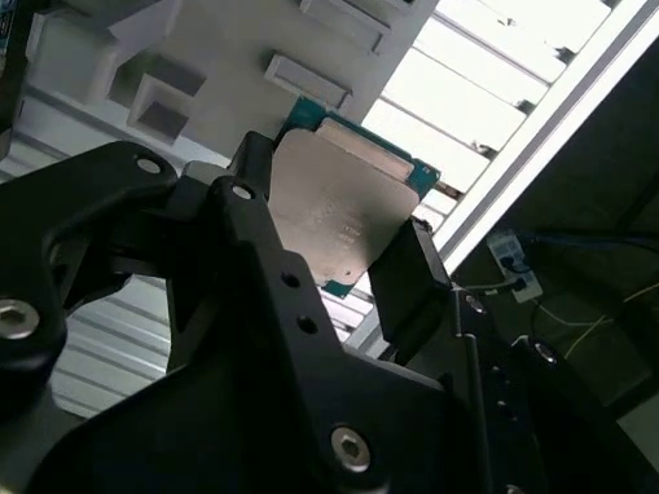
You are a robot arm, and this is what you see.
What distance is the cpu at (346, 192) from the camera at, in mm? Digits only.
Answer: 141
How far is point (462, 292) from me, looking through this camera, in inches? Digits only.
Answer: 4.8
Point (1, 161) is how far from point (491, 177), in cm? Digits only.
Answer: 36.0
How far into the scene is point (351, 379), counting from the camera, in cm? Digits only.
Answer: 7.3
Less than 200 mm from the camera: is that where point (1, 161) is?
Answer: No.
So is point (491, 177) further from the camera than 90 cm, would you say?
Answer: No.
